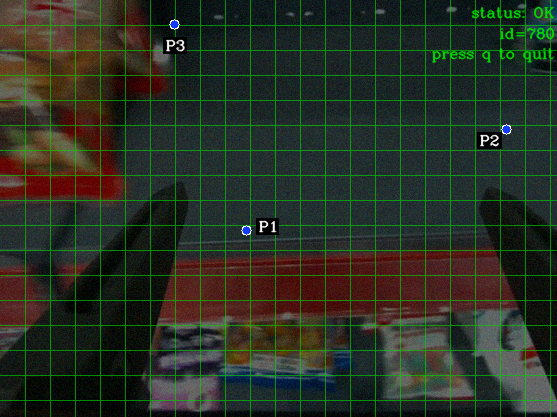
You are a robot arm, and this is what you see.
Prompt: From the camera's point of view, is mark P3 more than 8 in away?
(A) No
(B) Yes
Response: (B)

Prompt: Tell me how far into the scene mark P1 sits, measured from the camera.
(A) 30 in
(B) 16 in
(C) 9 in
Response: (C)

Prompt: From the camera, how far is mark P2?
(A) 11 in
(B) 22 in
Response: (A)

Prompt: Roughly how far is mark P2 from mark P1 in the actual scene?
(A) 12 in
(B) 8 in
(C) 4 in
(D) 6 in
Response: (B)

